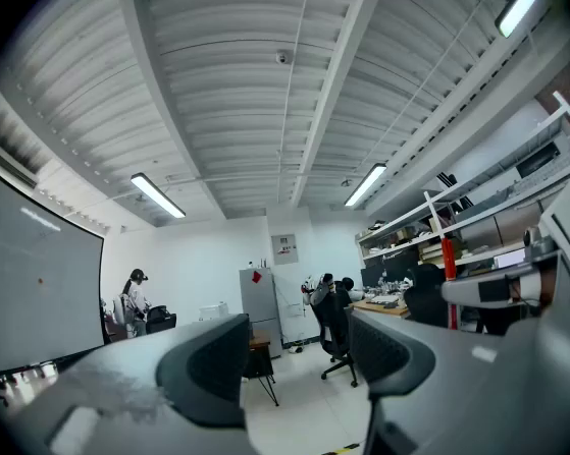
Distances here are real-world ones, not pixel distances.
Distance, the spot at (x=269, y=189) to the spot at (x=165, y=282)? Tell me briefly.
~2.77 m
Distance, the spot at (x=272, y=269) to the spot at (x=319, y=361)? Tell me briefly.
~1.67 m
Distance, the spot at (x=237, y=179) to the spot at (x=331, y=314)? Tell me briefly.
~2.28 m
